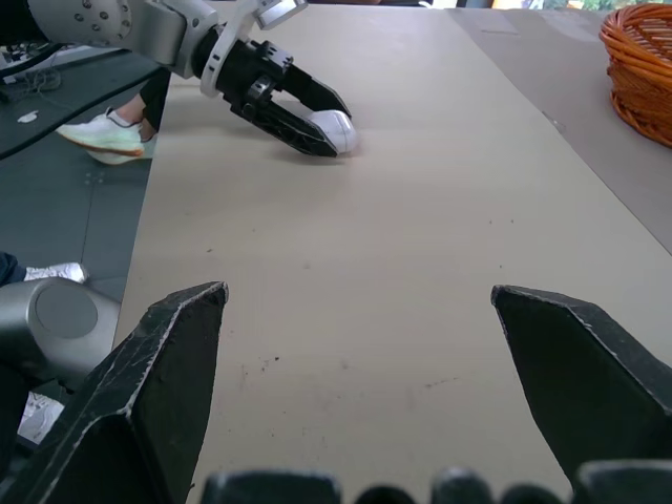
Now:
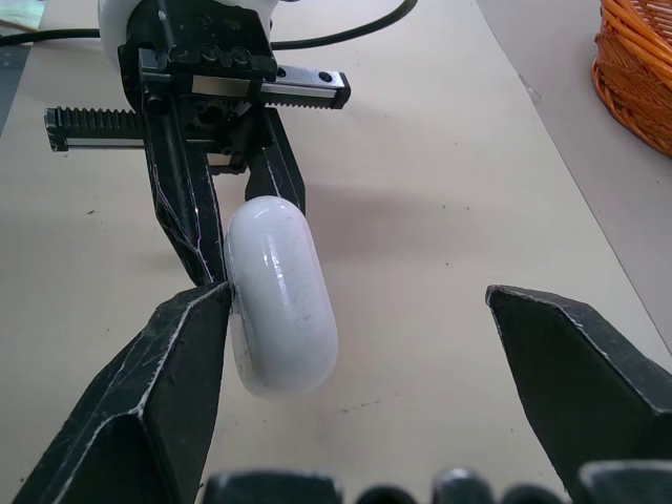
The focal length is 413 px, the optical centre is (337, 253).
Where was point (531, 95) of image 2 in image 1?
[556, 126]
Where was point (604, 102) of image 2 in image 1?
[628, 122]
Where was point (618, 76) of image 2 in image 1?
[634, 97]
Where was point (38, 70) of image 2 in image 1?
[162, 159]
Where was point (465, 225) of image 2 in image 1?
[510, 234]
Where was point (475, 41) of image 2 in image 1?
[497, 92]
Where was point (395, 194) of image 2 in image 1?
[444, 216]
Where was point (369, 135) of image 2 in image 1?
[415, 174]
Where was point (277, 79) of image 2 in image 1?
moved
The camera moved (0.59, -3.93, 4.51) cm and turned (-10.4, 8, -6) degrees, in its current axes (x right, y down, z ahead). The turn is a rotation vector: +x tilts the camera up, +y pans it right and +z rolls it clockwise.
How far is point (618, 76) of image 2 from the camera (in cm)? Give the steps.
Match in image 1: (634, 97)
Lens distortion: small
With the camera's turn undone = (634, 97) rotated by (10.4, -8, 6) degrees = (591, 53)
Shift in x = 591 - 618 = -27 px
Pixels from centre = 591 - 337 = 254 px
Depth = (focal length · move right - pixels from centre · move ahead) / shift = (413 · 0.59 - 254 · 4.51) / (-27) = (243.67 - 1145.54) / (-27) = -901.87 / (-27) = 33.4 cm
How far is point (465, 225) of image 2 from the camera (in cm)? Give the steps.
Match in image 1: (510, 234)
Lens distortion: small
With the camera's turn undone = (510, 234) rotated by (10.4, -8, 6) degrees = (453, 175)
Shift in y = 175 - 225 = -50 px
Pixels from centre = 175 - 253 = -78 px
Depth = (focal length · move down - pixels from centre · move ahead) / shift = (413 · (-3.93) - (-78) · 4.51) / (-50) = (-1623.09 - (-351.78)) / (-50) = -1271.31 / (-50) = 25.4 cm
